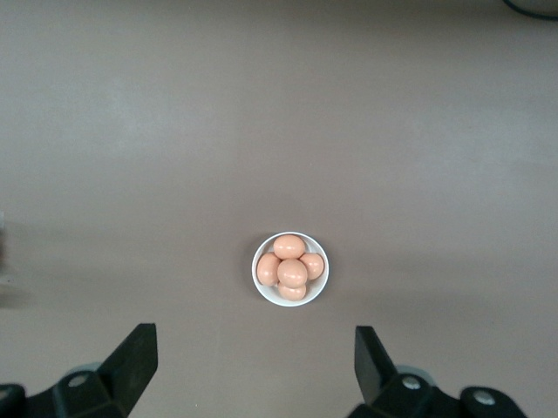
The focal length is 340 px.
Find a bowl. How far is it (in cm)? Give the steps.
Position in the image: (270, 292)
Edges: (252, 269), (328, 269)
Span in pixels = 328 - 252 = 76 px
True span: about 12.0 cm
Distance from the camera = focal length * true span / span in pixels = 340 * 12.0 / 76 = 53.7 cm
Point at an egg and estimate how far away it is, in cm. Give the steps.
Position in the image: (288, 246)
Edges: (273, 247), (303, 245)
Span in pixels = sqrt((303 - 273)^2 + (247 - 245)^2) = 30 px
True span: about 4.8 cm
Distance from the camera = focal length * true span / span in pixels = 340 * 4.8 / 30 = 54.4 cm
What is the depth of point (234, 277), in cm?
57.5
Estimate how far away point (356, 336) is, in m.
0.15
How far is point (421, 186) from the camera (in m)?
0.56
